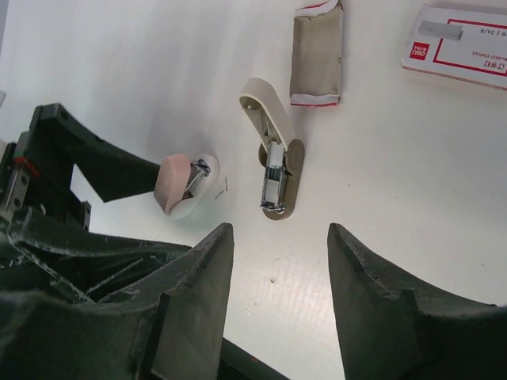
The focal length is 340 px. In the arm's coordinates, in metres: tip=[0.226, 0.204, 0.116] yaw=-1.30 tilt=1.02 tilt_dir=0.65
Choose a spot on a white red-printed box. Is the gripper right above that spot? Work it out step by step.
White red-printed box: at (469, 47)
Going straight down, the gripper lands at: (360, 216)
Gap right in the picture ≈ 0.072 m
Gap up in the picture ≈ 0.103 m
Picture right, in the arm's axes = (cos(yaw), sin(yaw)) = (cos(-1.30), sin(-1.30)) = (0.267, -0.964)
Picture up, in the arm's axes = (-sin(yaw), cos(yaw)) = (0.964, 0.267)
Move = gap right × picture right + gap up × picture up = 0.072 × (0.267, -0.964) + 0.103 × (0.964, 0.267) = (0.119, -0.042) m
Target = tip + move = (0.226, 0.204) + (0.119, -0.042) = (0.345, 0.162) m
Distance to move = √(0.119² + (-0.042)²) = 0.126 m
Lined up (within 0.02 m)? 0.126 ≥ 0.02, so no
